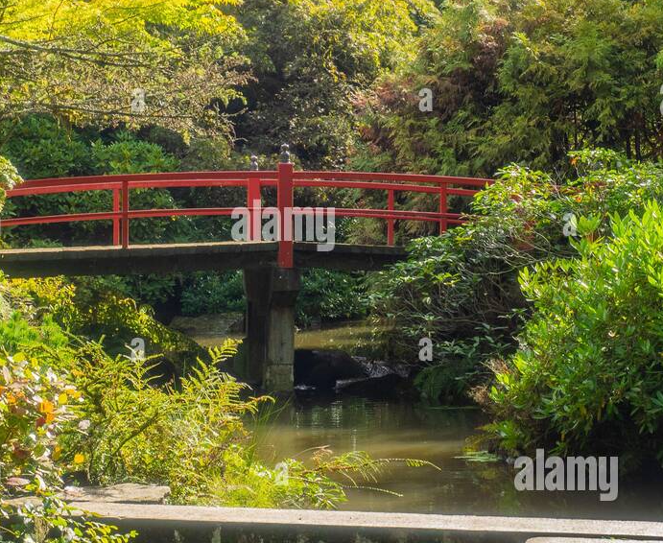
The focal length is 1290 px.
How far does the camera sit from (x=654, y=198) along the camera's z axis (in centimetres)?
1200

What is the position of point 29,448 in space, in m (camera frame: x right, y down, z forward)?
(-1.30, 0.76, 5.49)

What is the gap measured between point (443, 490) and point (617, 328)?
223 cm

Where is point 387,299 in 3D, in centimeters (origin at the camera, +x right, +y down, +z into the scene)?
(63, 32, 1457)

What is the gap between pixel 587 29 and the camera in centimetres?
1678

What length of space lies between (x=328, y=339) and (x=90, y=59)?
40.6 feet

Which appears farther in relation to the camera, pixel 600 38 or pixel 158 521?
pixel 600 38

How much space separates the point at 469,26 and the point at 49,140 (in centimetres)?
738

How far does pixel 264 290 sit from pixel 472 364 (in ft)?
13.1

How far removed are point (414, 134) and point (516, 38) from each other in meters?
2.33

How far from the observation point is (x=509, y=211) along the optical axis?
13564 millimetres

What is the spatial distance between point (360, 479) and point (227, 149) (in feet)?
40.2

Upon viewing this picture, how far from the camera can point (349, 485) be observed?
10.2 meters

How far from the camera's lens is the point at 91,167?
21.6 metres

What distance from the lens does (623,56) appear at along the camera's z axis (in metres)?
16.5

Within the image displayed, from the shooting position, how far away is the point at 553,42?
17011 millimetres

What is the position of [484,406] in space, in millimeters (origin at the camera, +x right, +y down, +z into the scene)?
(1296, 1147, 11026)

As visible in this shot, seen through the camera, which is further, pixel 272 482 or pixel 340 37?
pixel 340 37

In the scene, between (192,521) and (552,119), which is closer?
(192,521)

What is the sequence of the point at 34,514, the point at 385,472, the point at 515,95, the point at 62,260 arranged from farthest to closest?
the point at 515,95 → the point at 62,260 → the point at 385,472 → the point at 34,514

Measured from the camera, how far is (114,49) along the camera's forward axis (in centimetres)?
882

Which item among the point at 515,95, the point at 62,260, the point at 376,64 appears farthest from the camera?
the point at 376,64

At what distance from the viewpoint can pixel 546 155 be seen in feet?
55.6
